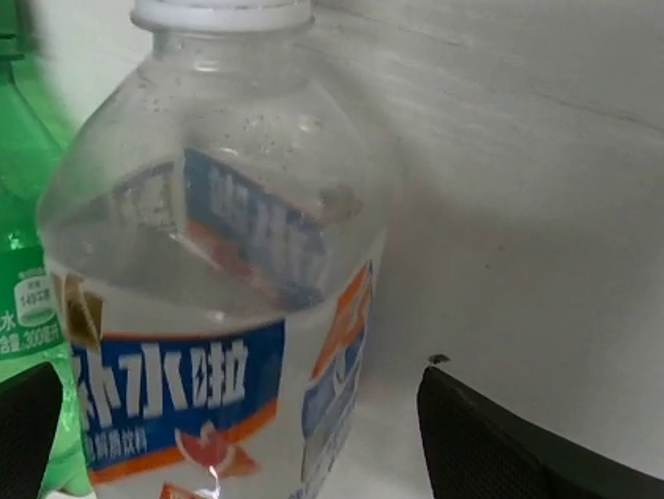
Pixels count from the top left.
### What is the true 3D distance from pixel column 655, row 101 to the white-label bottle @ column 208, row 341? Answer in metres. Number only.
0.093

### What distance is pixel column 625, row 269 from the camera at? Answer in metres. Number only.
0.140

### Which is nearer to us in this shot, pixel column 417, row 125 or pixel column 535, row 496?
pixel column 535, row 496

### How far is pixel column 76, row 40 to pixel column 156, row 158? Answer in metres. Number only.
0.071

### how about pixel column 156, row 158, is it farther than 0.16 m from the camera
no

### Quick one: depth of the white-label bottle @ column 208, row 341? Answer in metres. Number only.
0.105

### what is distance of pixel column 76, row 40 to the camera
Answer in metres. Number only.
0.162

